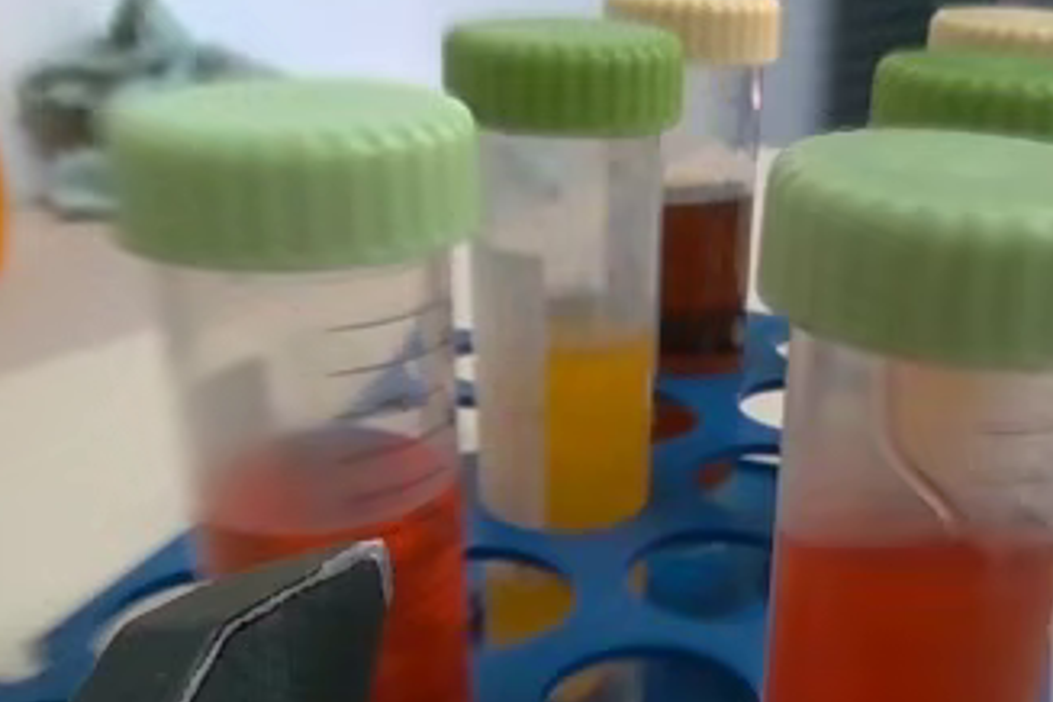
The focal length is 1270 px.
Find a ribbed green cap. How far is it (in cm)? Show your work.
Position in the image: (249, 172)
Edge pixels: (114, 173), (478, 173)
Size in the image = 478 - 114 = 364 px
Real size: about 3.4 cm
Depth = focal length * real size / size in the image = 1270 * 3.4 / 364 = 11.9 cm
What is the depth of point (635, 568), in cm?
20.1
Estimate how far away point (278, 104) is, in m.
0.13
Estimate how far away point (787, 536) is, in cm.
12.3
